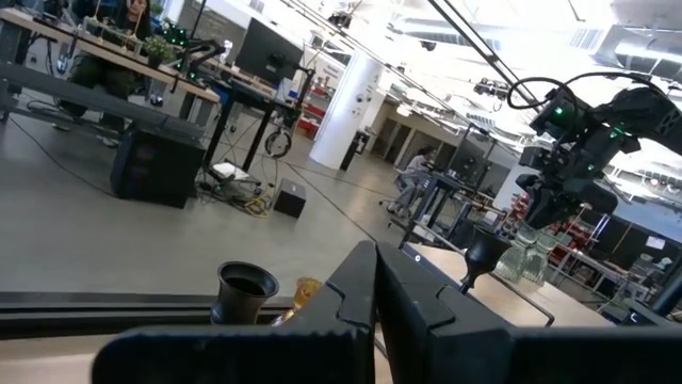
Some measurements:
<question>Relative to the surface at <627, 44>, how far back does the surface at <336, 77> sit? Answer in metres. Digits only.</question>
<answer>2.66</answer>
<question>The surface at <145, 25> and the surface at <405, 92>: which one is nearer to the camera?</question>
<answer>surface at <145, 25></answer>
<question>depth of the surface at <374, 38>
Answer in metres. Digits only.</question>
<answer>5.10</answer>
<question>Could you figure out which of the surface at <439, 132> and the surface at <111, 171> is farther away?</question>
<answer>surface at <439, 132></answer>
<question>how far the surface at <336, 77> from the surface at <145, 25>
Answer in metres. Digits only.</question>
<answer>3.27</answer>
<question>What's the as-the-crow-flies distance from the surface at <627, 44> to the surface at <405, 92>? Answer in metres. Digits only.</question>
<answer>2.97</answer>
